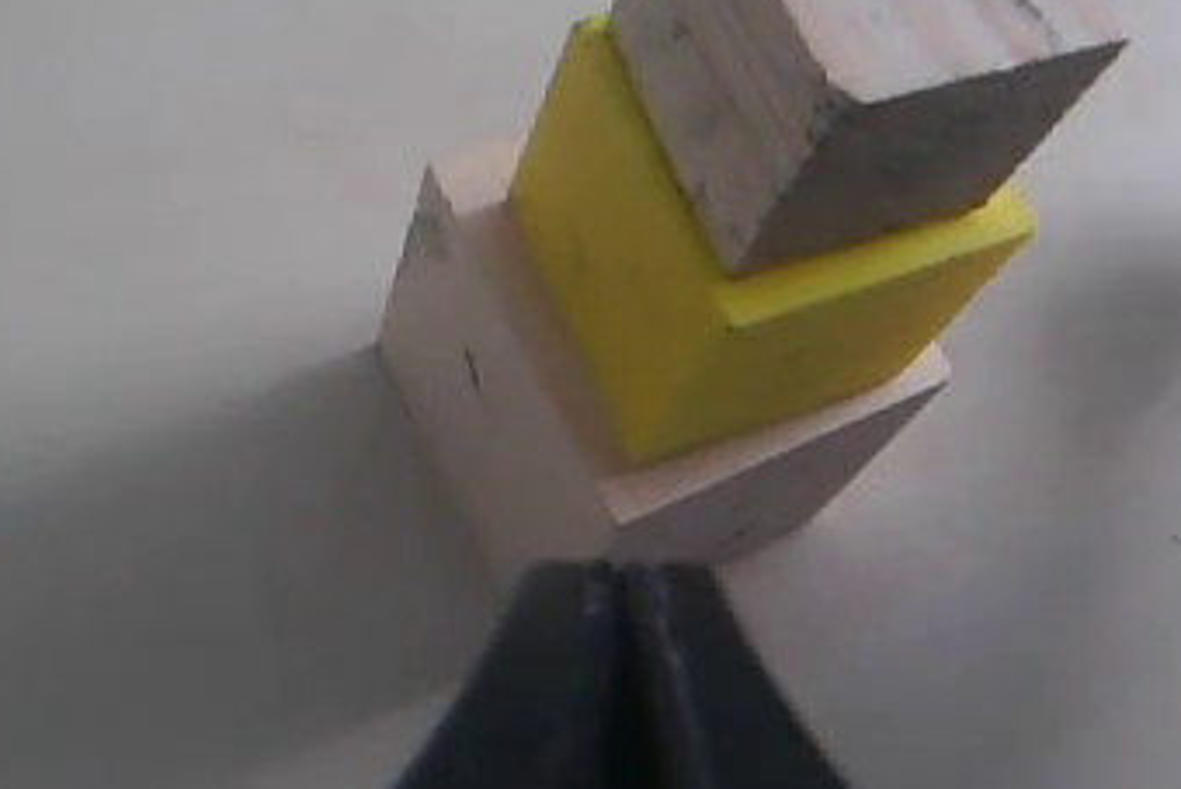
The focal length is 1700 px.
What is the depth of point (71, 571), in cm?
35.6
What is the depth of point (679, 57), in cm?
25.5
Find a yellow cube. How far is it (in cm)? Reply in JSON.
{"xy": [703, 356], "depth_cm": 26.9}
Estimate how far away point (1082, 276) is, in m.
0.457
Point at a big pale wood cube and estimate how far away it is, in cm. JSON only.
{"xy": [849, 36], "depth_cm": 22.8}
